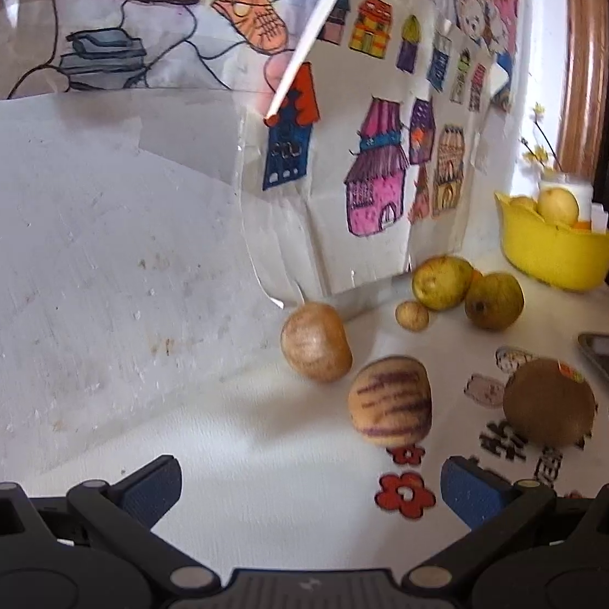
Operator: Suppose the picture is shown in a mirror. Does the yellow bowl seen at (568, 258) then appear on the right?
Robot: no
Operator: Which way, left or right, is the correct direction to pan the camera to centre the kiwi seen at (549, 402)?
Robot: right
Operator: Is a rightward sweep from the image centre the one that risks meeting the kiwi seen at (549, 402)?
Robot: yes
Operator: Suppose the yellow bowl seen at (568, 258) gets bumped rightward in the photo. Does that move it toward the centre?
Robot: no
